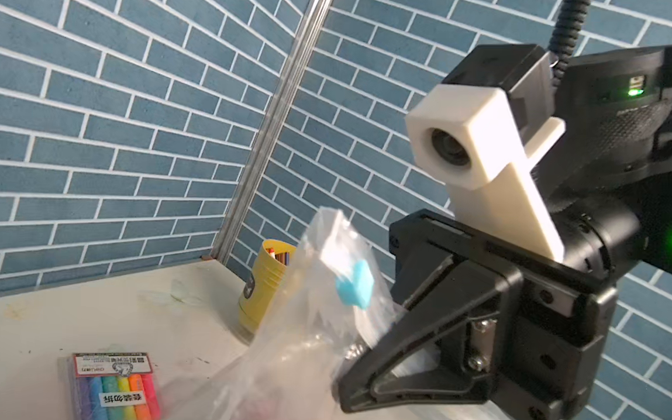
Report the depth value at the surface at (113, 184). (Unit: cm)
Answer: It's 59.2 centimetres away.
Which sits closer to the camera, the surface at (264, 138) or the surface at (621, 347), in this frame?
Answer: The surface at (621, 347) is in front.
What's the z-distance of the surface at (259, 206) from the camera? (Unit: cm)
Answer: That's 89.5 centimetres.
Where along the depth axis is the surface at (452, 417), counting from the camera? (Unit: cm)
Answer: About 17.3 centimetres.
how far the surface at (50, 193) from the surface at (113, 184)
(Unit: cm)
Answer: My estimate is 9.6 centimetres.
